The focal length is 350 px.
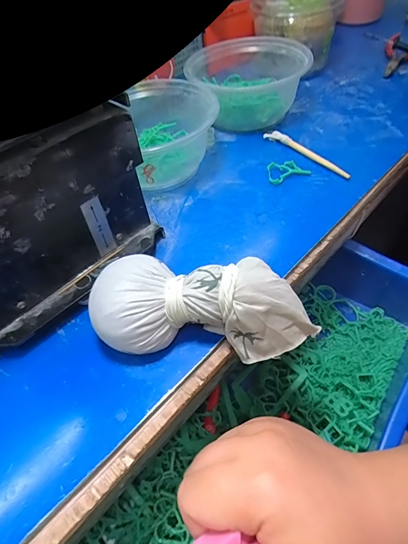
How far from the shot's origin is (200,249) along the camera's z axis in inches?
11.39

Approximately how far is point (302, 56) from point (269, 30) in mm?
88

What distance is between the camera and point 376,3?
557mm

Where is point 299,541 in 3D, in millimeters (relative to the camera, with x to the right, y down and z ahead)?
(37, 104, 134)

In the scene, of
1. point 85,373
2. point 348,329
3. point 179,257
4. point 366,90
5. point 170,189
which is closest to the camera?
point 85,373

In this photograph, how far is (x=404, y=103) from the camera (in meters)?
0.40

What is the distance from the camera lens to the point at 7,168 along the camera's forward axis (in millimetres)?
187

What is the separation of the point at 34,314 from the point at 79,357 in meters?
0.04

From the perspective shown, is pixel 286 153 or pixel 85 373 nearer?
pixel 85 373

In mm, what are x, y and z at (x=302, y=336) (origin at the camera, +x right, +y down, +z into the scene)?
(65, 42, 230)

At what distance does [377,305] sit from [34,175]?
359mm

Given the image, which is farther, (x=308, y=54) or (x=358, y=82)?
(x=358, y=82)

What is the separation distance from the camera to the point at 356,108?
0.41 metres

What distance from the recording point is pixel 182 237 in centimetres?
30.1

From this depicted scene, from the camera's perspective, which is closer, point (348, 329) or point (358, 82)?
point (348, 329)

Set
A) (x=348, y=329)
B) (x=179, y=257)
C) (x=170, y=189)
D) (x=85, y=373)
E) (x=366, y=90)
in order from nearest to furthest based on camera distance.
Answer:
(x=85, y=373)
(x=179, y=257)
(x=170, y=189)
(x=348, y=329)
(x=366, y=90)

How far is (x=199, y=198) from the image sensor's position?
0.33 m

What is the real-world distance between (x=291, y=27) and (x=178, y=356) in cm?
41.3

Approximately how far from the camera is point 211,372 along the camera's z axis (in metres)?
0.23

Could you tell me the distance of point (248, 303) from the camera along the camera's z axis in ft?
0.69

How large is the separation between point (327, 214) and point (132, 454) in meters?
0.24

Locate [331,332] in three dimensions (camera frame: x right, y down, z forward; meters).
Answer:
(0.139, 0.066, 0.379)

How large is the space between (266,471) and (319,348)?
243 millimetres
